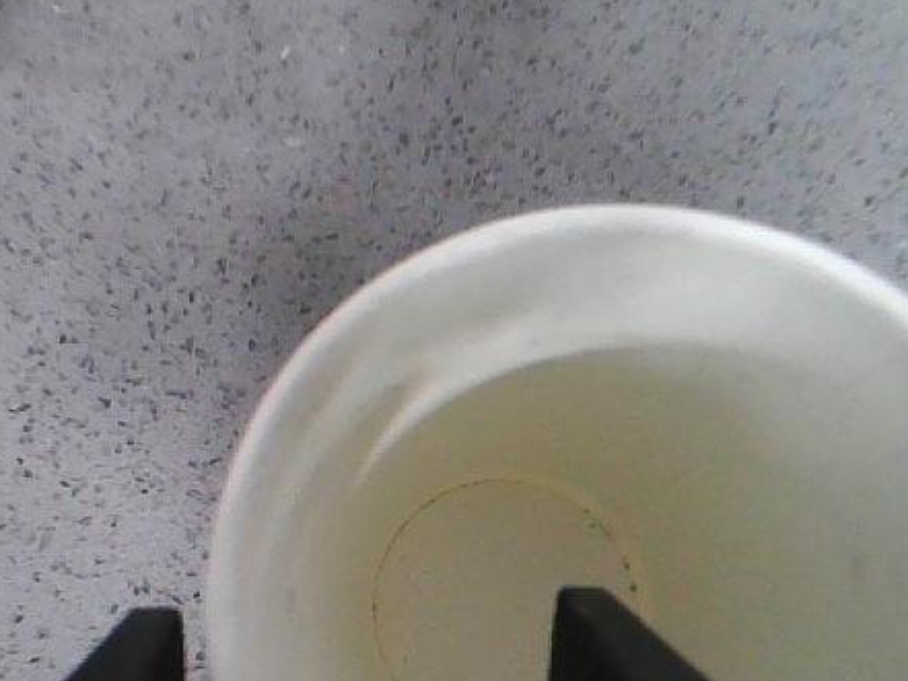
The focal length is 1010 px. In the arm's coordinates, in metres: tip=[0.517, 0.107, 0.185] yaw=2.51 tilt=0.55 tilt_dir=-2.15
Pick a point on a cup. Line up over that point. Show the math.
Cup: pixel (680, 410)
Going straight down, the gripper lands at: (367, 627)
Error right in the picture ~ 0.048 m
Error up in the picture ~ 0.035 m
Picture right, in the arm's axes = (cos(yaw), sin(yaw)) = (cos(2.51), sin(2.51)) = (-0.807, 0.590)
Picture up, in the arm's axes = (-sin(yaw), cos(yaw)) = (-0.590, -0.807)
Move = error right * picture right + error up * picture up = 0.048 * (-0.807, 0.590) + 0.035 * (-0.590, -0.807) = (-0.059, 0.000) m
Goal = tip + move = (0.517, 0.107) + (-0.059, 0.000) = (0.458, 0.107) m
Distance to move = sqrt((-0.059)**2 + 0.000**2) = 0.059 m
Lined up before the move (within 0.02 m)? 0.059 >= 0.02, so no
